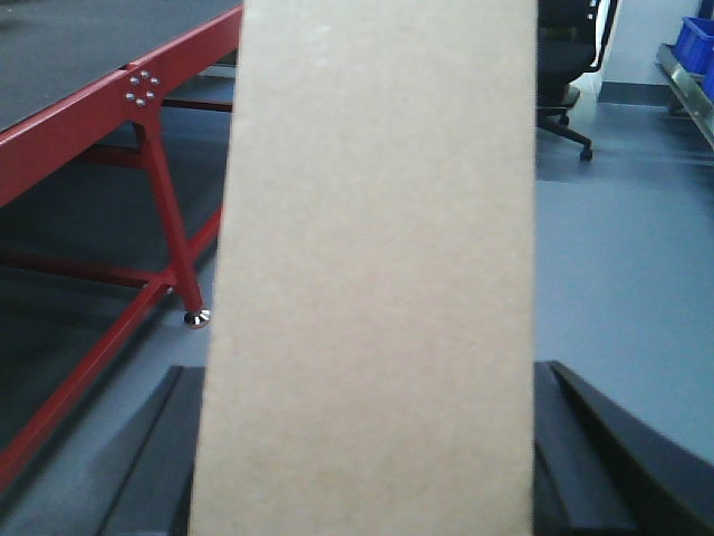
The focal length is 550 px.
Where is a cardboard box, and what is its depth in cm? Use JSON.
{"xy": [379, 280], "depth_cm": 8.9}
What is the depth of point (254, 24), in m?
0.09
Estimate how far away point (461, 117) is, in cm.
9.3
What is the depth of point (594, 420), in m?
0.10
